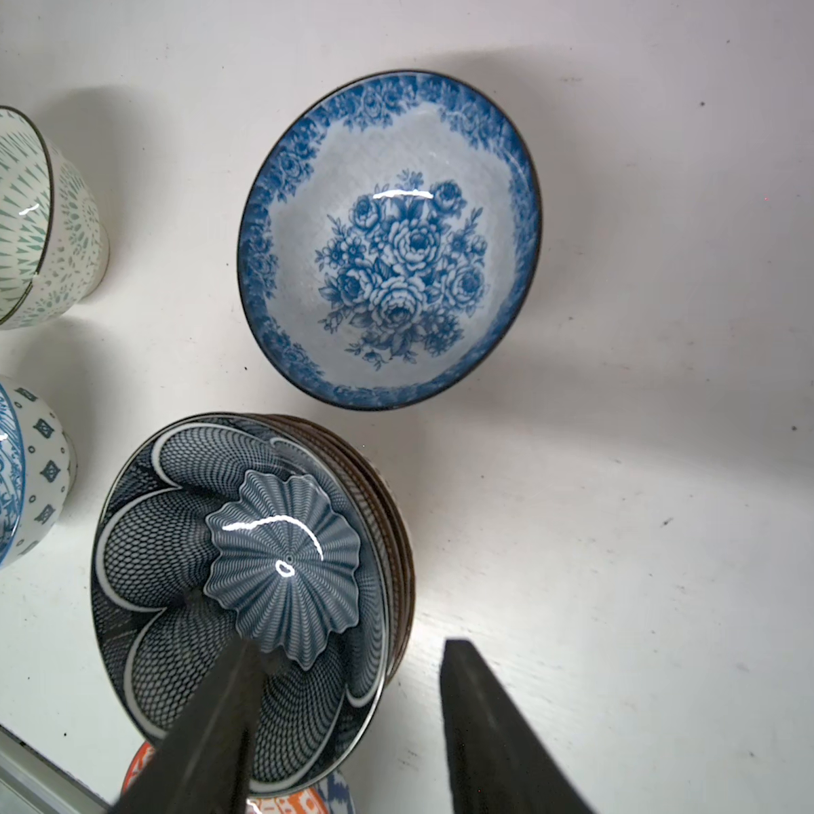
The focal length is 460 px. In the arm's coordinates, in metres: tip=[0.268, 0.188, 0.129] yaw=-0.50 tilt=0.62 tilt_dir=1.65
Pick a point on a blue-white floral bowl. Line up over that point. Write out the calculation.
Blue-white floral bowl: pixel (391, 239)
Spot straight below the gripper: (386, 607)
Error right in the picture ≈ -0.021 m
Error up in the picture ≈ 0.128 m
Picture right, in the arm's axes = (cos(yaw), sin(yaw)) = (cos(-0.50), sin(-0.50)) = (0.878, -0.479)
Picture up, in the arm's axes = (-sin(yaw), cos(yaw)) = (0.479, 0.878)
Move = error right × picture right + error up × picture up = -0.021 × (0.878, -0.479) + 0.128 × (0.479, 0.878) = (0.043, 0.122) m
Goal = tip + move = (0.268, 0.188) + (0.043, 0.122) = (0.311, 0.310) m
Length of the move = √(0.043² + 0.122²) = 0.129 m
Lined up before the move (within 0.02 m)? 0.129 ≥ 0.02, so no
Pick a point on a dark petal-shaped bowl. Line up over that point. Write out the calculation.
Dark petal-shaped bowl: pixel (249, 564)
Spot straight below the gripper: (386, 607)
Error right in the picture ≈ -0.070 m
Error up in the picture ≈ -0.007 m (as if seen from straight overhead; perspective puts the point's pixel above the landing spot)
Picture right, in the arm's axes = (cos(yaw), sin(yaw)) = (cos(-0.50), sin(-0.50)) = (0.878, -0.479)
Picture up, in the arm's axes = (-sin(yaw), cos(yaw)) = (0.479, 0.878)
Move = error right × picture right + error up × picture up = -0.070 × (0.878, -0.479) + (-0.007) × (0.479, 0.878) = (-0.065, 0.027) m
Goal = tip + move = (0.268, 0.188) + (-0.065, 0.027) = (0.203, 0.215) m
Length of the move = √((-0.065)² + 0.027²) = 0.070 m
Lined up before the move (within 0.02 m)? 0.070 ≥ 0.02, so no
